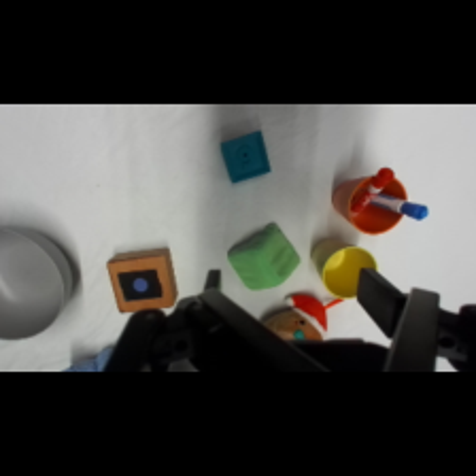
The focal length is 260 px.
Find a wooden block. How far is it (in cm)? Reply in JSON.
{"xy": [143, 279], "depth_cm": 40.0}
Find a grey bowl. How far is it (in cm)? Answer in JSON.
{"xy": [35, 277], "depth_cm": 42.6}
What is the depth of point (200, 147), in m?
0.390
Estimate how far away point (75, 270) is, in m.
0.429
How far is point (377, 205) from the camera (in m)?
0.374
